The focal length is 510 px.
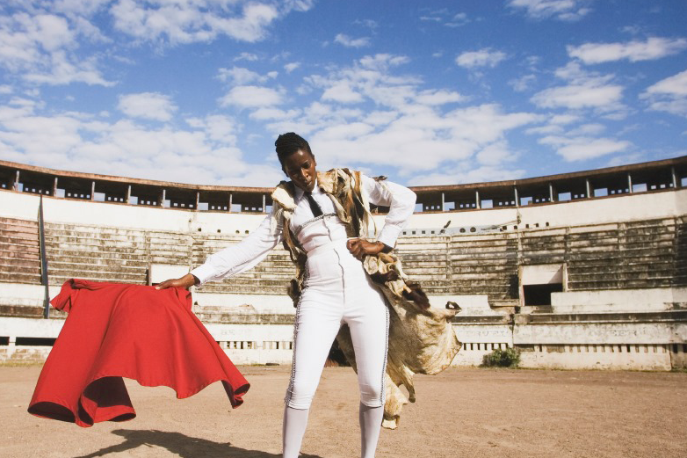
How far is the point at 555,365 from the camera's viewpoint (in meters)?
17.5

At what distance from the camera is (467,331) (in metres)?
18.8

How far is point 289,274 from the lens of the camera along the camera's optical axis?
79.4 feet

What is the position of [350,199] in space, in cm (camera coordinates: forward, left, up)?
(385, -5, 22)

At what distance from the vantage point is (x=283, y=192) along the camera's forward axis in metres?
3.73

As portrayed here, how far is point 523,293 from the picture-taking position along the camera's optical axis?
72.8 ft

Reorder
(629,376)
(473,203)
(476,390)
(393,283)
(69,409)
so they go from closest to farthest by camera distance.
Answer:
(69,409) < (393,283) < (476,390) < (629,376) < (473,203)

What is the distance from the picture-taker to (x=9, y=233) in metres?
21.5

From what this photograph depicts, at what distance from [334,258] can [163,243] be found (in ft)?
74.9

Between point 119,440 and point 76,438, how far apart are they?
1.58ft

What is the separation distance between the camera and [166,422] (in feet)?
19.8

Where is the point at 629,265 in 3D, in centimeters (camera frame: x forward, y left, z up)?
(2104, -1130, -149)

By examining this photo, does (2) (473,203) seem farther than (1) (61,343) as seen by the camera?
Yes

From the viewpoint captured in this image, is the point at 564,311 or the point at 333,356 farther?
the point at 564,311

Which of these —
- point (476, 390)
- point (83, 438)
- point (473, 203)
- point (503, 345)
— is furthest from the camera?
point (473, 203)

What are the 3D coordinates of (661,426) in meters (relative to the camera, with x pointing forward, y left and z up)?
(5.97, -3.59, -2.25)

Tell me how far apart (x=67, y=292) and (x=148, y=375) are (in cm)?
95

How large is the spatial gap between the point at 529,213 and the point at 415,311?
79.1 ft

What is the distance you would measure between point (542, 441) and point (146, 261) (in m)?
21.2

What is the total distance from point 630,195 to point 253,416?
75.5ft

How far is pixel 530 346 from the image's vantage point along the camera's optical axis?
59.2ft

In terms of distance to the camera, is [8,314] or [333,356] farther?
[8,314]

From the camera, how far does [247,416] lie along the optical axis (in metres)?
6.75
